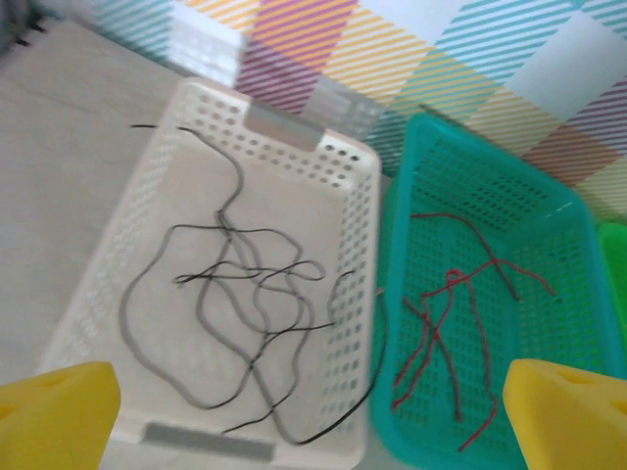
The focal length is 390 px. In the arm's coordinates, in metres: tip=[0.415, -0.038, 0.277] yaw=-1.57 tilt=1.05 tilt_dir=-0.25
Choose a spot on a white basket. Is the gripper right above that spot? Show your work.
White basket: pixel (312, 190)
Spot straight below the gripper: (196, 433)
Offset right in the picture ≈ 0.105 m
Offset up in the picture ≈ 0.259 m
Picture right, in the arm's axes = (cos(yaw), sin(yaw)) = (cos(-1.57), sin(-1.57)) = (0.001, -1.000)
Picture up, in the arm's axes = (-sin(yaw), cos(yaw)) = (1.000, 0.001)
Move = offset right × picture right + offset up × picture up = 0.105 × (0.001, -1.000) + 0.259 × (1.000, 0.001) = (0.259, -0.105) m
New position = tip + move = (0.415, -0.038) + (0.259, -0.105) = (0.674, -0.143) m
Length of the move = √(0.259² + (-0.105)²) = 0.279 m
Lined up (within 0.02 m)? 0.279 ≥ 0.02, so no
